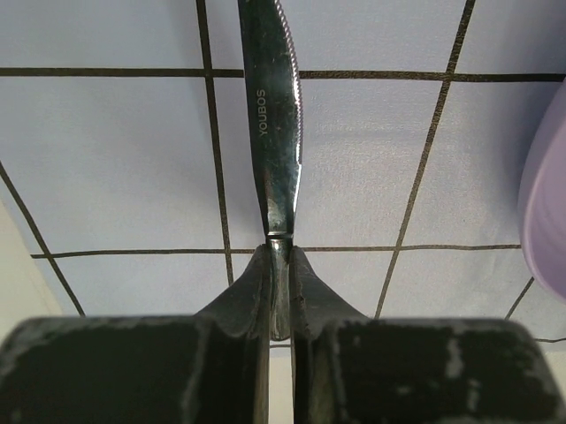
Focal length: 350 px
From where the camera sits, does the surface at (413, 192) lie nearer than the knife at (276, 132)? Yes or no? no
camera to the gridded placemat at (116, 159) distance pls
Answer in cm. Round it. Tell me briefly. Its depth is about 13 centimetres.
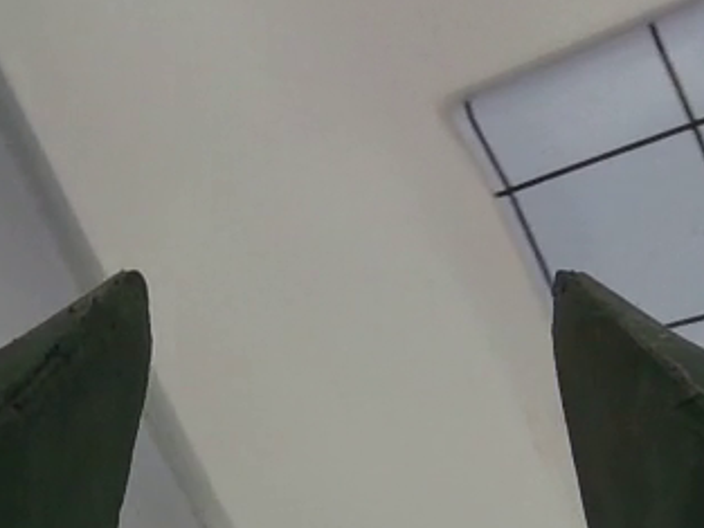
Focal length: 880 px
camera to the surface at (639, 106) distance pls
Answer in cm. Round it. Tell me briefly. Its depth is about 36 centimetres.
